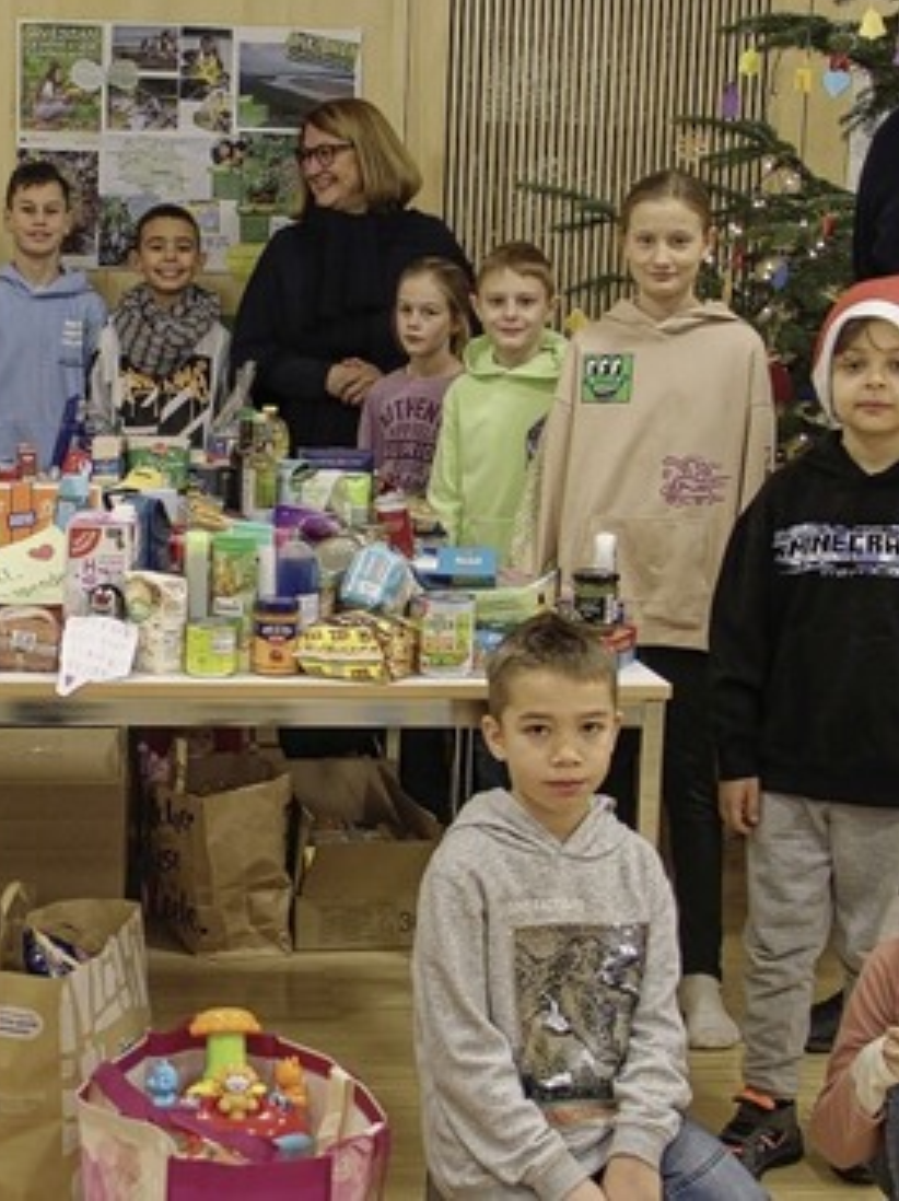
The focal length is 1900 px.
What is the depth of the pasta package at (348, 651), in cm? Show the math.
Edges: (295, 644), (415, 648)
Physical span ≈ 16.2 cm
Span in pixels = √((415 - 295)² + (648 - 644)²) = 120 px
Distance from the camera = focal length × physical span / span in pixels = 1900 × 16.2 / 120 = 256.5 cm
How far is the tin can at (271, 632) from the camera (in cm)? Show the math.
Edges: (276, 597), (272, 676)
Physical span ≈ 10.8 cm
Span in pixels = √((276 - 272)² + (676 - 597)²) = 79 px
Distance from the camera = focal length × physical span / span in pixels = 1900 × 10.8 / 79 = 259.7 cm
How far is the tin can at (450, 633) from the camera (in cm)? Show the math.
Edges: (446, 591), (446, 675)
Physical span ≈ 11.5 cm
Span in pixels = 675 - 591 = 84 px
Distance from the camera = focal length × physical span / span in pixels = 1900 × 11.5 / 84 = 260.1 cm
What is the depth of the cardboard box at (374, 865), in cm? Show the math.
Edges: (364, 757), (364, 951)
Physical span ≈ 37.3 cm
Span in pixels = 951 - 757 = 194 px
Distance from the camera = focal length × physical span / span in pixels = 1900 × 37.3 / 194 = 365.3 cm
